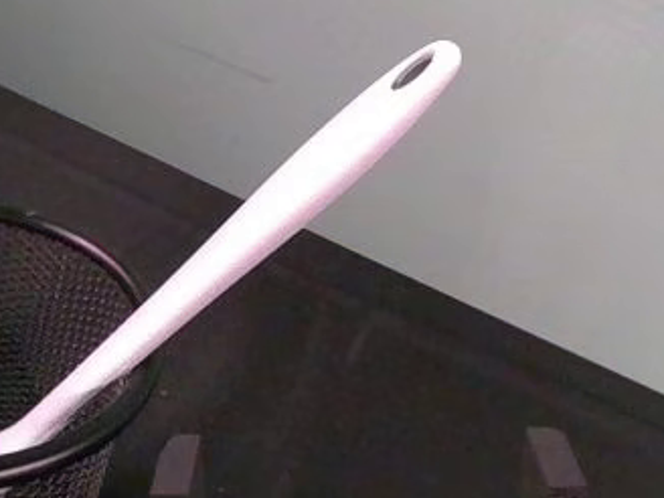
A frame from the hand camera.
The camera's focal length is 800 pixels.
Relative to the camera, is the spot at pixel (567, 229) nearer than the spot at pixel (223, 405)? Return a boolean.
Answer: False
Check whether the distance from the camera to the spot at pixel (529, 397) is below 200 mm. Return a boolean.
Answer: False
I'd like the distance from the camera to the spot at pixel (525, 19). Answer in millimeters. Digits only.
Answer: 641
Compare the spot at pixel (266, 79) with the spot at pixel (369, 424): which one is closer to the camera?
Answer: spot at pixel (369, 424)
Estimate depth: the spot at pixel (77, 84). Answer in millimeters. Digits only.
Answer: 791
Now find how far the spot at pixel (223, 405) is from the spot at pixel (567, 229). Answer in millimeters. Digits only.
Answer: 475
